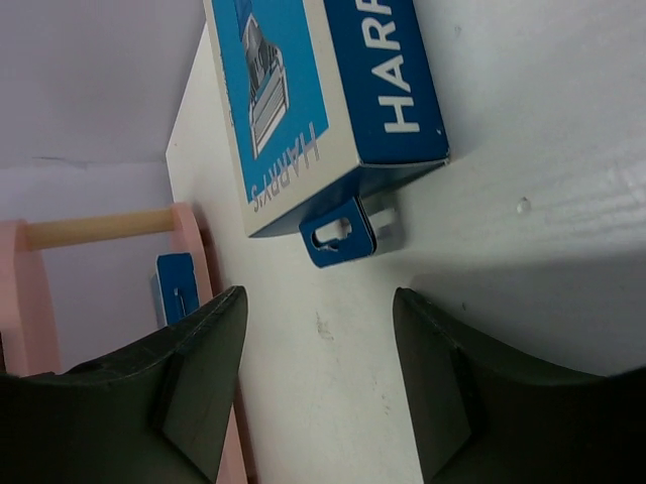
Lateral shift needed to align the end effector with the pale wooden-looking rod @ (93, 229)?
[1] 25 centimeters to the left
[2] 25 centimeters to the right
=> [1] 25 centimeters to the left
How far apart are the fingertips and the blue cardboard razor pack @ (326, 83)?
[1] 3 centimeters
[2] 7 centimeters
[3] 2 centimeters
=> [2] 7 centimeters
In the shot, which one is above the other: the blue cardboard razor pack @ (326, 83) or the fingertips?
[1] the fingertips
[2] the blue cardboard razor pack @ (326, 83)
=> [2] the blue cardboard razor pack @ (326, 83)
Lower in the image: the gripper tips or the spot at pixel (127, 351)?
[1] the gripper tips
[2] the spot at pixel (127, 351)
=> [2] the spot at pixel (127, 351)
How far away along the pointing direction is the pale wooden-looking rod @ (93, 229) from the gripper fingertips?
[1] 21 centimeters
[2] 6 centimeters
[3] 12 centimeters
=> [1] 21 centimeters
